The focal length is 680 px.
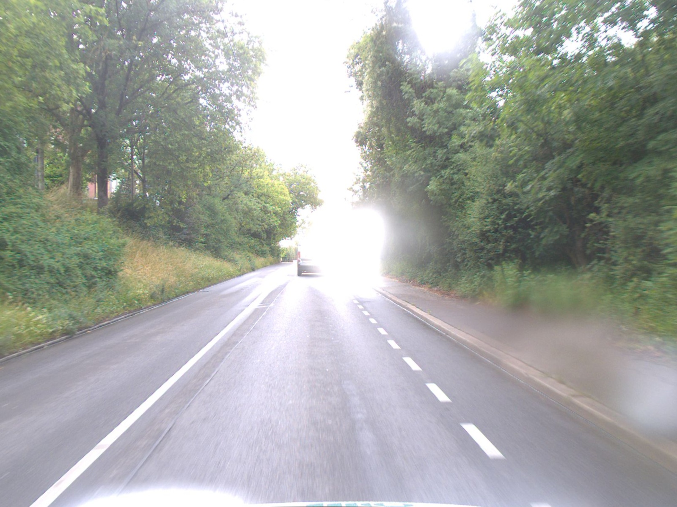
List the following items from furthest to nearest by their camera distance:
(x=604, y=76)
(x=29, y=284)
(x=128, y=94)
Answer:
1. (x=128, y=94)
2. (x=29, y=284)
3. (x=604, y=76)

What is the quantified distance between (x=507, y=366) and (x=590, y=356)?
3.64ft

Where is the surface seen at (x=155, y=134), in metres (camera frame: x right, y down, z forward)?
(-9.94, -6.16, 36.86)

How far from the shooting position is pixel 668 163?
11057mm

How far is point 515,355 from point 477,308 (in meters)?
7.66

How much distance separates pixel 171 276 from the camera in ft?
84.0

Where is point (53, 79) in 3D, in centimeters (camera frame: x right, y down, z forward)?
(-799, -465, 1898)

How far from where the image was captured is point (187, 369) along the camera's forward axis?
9154mm

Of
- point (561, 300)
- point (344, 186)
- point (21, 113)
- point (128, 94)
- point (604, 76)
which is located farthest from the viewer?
point (344, 186)

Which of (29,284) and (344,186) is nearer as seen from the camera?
(29,284)

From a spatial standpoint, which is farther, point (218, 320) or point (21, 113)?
point (21, 113)

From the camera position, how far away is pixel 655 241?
441 inches

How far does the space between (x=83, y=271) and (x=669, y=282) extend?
13.3 meters

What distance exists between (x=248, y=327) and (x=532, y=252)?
7.88m

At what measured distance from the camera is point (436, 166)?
74.7 feet

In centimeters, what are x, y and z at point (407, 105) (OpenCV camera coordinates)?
(257, -527, 2551)

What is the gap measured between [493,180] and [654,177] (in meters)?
6.97

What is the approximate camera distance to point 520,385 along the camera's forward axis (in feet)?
27.2

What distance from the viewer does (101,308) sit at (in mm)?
16305

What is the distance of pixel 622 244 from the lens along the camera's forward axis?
12.2 metres

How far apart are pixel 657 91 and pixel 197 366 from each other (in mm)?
9764

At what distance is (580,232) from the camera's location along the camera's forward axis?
1712 cm

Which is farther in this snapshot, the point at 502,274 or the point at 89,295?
the point at 502,274
